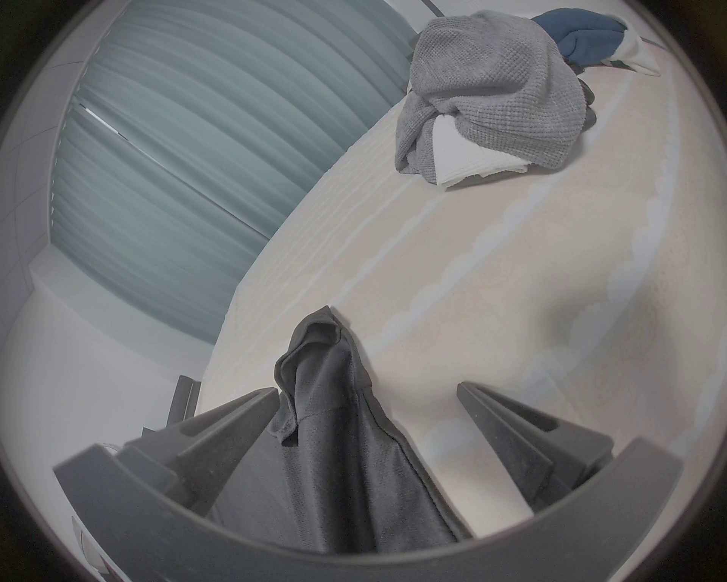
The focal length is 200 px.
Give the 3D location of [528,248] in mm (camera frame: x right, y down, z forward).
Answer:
(92, -24, 87)

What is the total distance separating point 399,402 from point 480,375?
0.05 meters

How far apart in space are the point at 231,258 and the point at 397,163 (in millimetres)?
1524

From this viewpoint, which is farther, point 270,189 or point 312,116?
point 270,189

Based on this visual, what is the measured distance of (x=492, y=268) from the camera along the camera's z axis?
0.10 metres

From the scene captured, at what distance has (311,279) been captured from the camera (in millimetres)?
272

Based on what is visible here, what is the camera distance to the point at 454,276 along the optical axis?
116 millimetres

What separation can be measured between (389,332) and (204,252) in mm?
1689

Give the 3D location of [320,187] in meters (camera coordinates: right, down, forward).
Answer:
(-0.164, -0.400, 0.698)

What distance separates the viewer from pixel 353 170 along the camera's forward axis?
0.46m

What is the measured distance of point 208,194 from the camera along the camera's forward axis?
39.38 inches

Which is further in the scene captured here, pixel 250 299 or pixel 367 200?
pixel 250 299

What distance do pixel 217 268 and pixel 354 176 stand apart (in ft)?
4.88

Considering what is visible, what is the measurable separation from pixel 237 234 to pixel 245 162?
50.2 centimetres

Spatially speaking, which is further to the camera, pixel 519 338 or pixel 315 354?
pixel 315 354

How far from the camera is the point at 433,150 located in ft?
0.49

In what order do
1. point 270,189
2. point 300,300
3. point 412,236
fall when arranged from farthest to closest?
1. point 270,189
2. point 300,300
3. point 412,236

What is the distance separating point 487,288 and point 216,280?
1856 millimetres

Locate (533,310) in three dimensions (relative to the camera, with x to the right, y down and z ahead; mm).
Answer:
(81, 9, 74)

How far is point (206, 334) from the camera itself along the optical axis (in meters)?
1.80

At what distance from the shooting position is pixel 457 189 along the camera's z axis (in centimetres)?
14.9

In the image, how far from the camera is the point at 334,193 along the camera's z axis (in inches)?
17.95

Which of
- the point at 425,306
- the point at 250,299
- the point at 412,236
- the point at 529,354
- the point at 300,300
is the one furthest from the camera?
the point at 250,299
